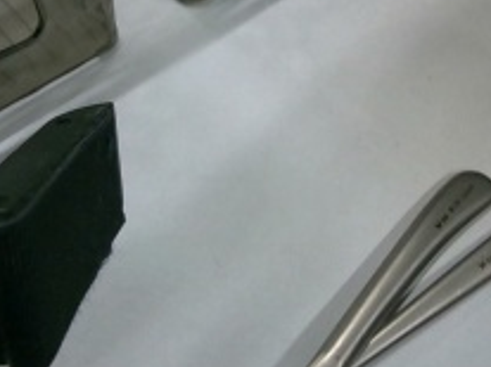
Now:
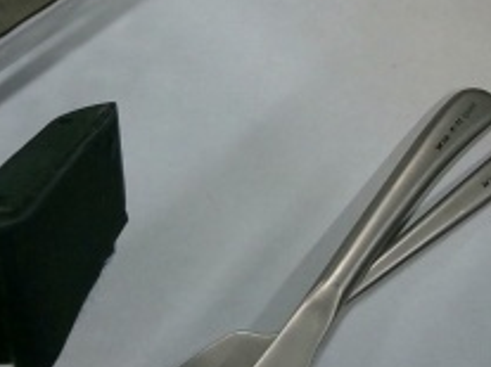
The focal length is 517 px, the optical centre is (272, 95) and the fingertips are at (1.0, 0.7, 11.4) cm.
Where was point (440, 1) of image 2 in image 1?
[441, 85]
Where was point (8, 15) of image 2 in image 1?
[37, 75]
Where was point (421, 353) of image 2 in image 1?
out of view
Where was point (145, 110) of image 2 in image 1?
[160, 172]
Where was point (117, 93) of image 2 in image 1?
[134, 154]
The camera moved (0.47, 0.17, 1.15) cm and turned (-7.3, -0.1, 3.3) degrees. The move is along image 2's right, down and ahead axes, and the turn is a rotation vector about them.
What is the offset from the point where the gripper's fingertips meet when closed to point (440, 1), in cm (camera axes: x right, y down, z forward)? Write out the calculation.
In image 1: (441, 85)
Lens distortion: small
Corrected for the turn = (441, 85) rotated by (7.3, 0.1, -3.3) degrees = (441, 9)
Shift in y = 9 − 1 = 8 px, too small to triangulate
Depth ≈ 23.5 cm
Right of the camera = (x − centre x) × depth ÷ focal length = (440 − 272) × 23.5 ÷ 517 = 7.6 cm
Down from the camera = (y − centre y) × depth ÷ focal length = (1 − 95) × 23.5 ÷ 517 = -4.3 cm
From the fingertips = (right, down, depth) − fingertips = (7.6, -4.3, 23.5) − (1.0, 0.7, 11.4) = (6.6, -5.0, 12.1) cm
Between the fingers? no
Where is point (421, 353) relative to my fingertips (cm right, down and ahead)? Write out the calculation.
In image 1: out of view, so can't triangulate
Depth ≈ 16.6 cm
Right of the camera = (x − centre x) × depth ÷ focal length = (421 − 272) × 16.6 ÷ 517 = 4.8 cm
Down from the camera = (y − centre y) × depth ÷ focal length = (353 − 95) × 16.6 ÷ 517 = 8.3 cm
From the fingertips = (right, down, depth) − fingertips = (4.8, 8.3, 16.6) − (1.0, 0.7, 11.4) = (3.8, 7.6, 5.2) cm
Between the fingers? no
